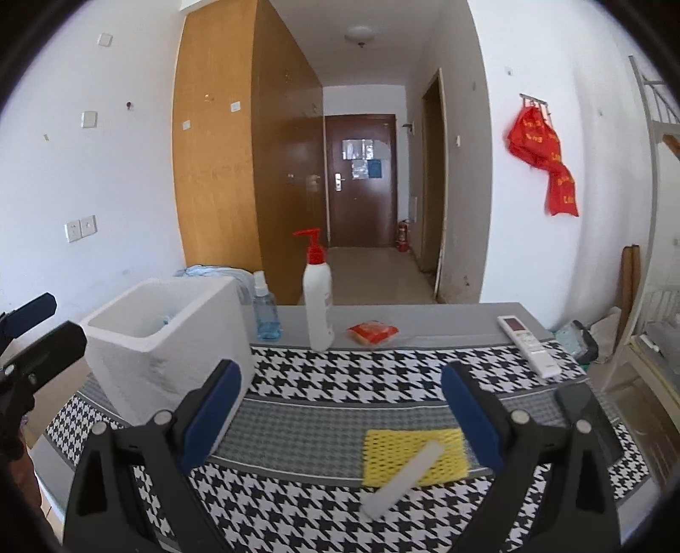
Q1. Which object lies further away from the lens, the orange packet seen at (374,332) or the houndstooth cloth seen at (340,374)? Format: JSON
A1. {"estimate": "orange packet"}

Q2. Who is nearer to the camera, the white foam strip seen at (402,479) or the blue spray bottle seen at (266,311)? Format: JSON
A2. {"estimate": "white foam strip"}

Q3. Find the distance between the spot at (374,124) and the camera. (Unit: cm) Format: JSON
A3. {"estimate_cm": 317.7}

Q4. What's the camera's distance to the pump bottle seen at (319,298)? (Unit: cm) Format: JSON
A4. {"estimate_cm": 39.2}

Q5. Is the table seen at (446,319) out past 100 centimetres from the camera? Format: JSON
A5. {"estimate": false}

Q6. Now determine: the spot at (238,179) or the remote seen at (529,345), which is farther from the camera? Format: JSON
A6. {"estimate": "spot at (238,179)"}

Q7. Check if the spot at (279,326) is closer to camera than the spot at (228,217). Format: JSON
A7. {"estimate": true}

